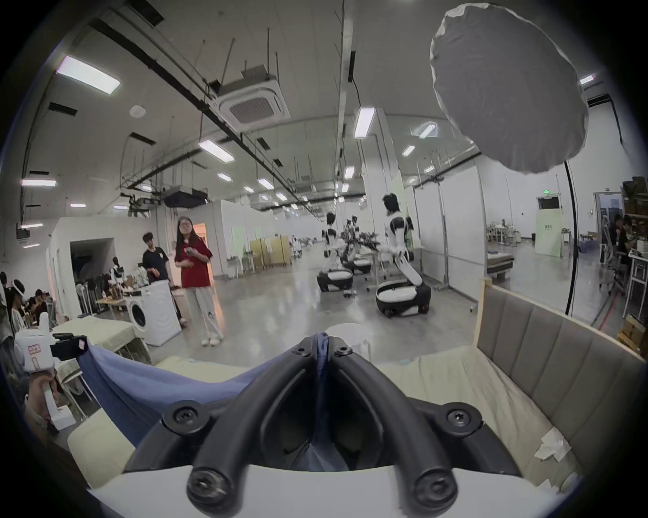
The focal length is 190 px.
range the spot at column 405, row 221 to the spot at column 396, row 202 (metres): 0.32
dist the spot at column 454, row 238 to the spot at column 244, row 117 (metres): 3.81
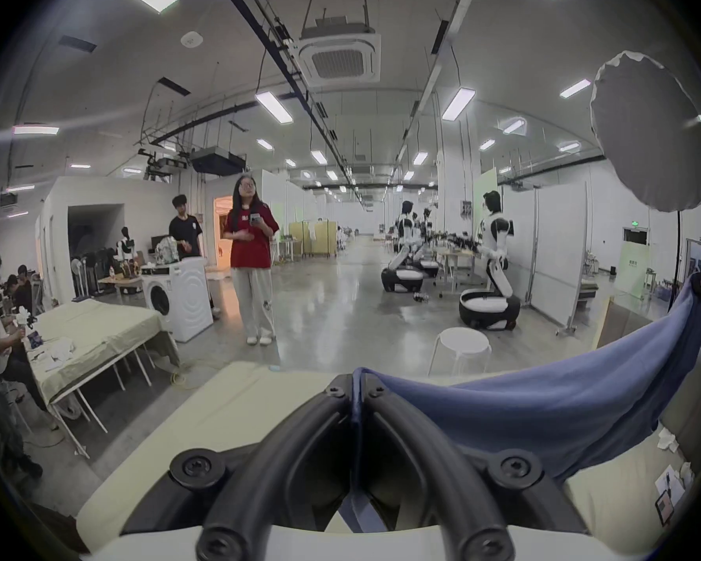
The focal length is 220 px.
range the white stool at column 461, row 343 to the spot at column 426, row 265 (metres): 3.55
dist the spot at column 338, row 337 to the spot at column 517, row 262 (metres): 3.07
